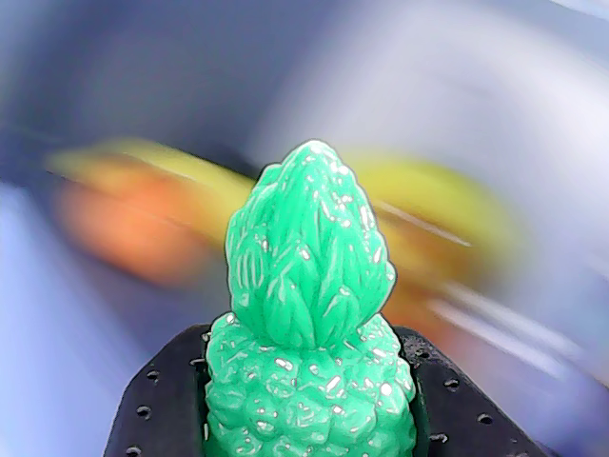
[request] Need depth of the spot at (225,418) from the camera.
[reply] That's 10.6 centimeters.
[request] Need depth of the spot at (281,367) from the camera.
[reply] That's 10.8 centimeters.
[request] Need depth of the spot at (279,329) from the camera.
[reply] That's 10.9 centimeters.
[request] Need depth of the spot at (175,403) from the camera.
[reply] That's 10.2 centimeters.
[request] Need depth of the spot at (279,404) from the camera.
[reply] That's 10.3 centimeters.
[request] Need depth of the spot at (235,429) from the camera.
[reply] That's 10.6 centimeters.
